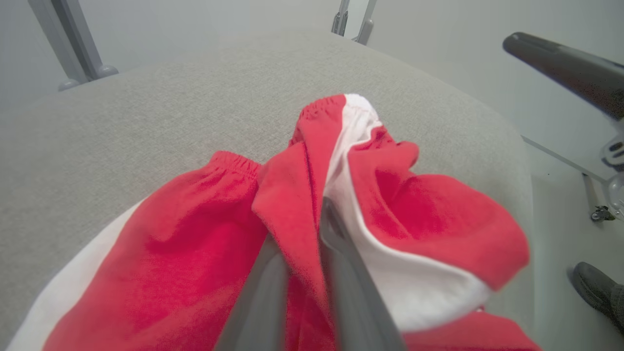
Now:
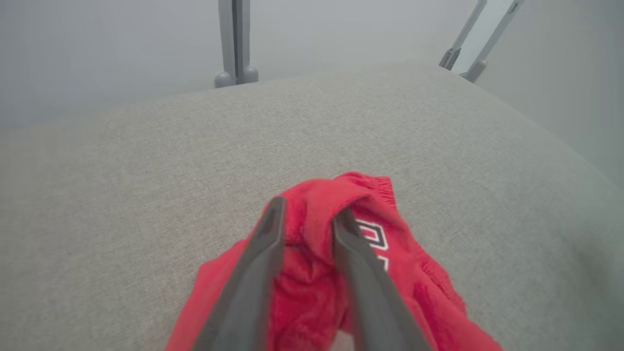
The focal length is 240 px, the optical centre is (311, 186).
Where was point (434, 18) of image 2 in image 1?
out of view
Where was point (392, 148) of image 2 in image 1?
[258, 129]
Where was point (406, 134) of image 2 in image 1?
[277, 108]
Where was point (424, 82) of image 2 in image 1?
[300, 47]
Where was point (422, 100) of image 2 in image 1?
[297, 67]
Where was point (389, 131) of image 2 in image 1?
[255, 110]
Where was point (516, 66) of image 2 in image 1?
[399, 20]
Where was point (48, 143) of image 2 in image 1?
out of view
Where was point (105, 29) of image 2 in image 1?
out of view
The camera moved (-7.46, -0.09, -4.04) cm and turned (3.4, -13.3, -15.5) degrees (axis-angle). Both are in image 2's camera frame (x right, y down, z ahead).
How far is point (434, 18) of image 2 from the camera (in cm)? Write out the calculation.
Same point in image 1: out of view, so can't triangulate
Depth by eye ≈ 85.5 cm
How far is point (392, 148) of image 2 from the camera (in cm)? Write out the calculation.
Same point in image 1: (258, 129)
Lens distortion: small
Without the rotation = (258, 129) rotated by (-3.4, 13.3, 15.5) degrees = (329, 140)
Shift in x = 329 − 392 = -63 px
Pixels from centre = 329 − 311 = 18 px
Depth = (focal length × move right − pixels from centre × move ahead) ÷ shift = (240 × (-7.46) − 18 × (-4.04)) ÷ (-63) = (-1790.4 − (-72.72)) ÷ (-63) = -1717.68 ÷ (-63) = 27.3 cm
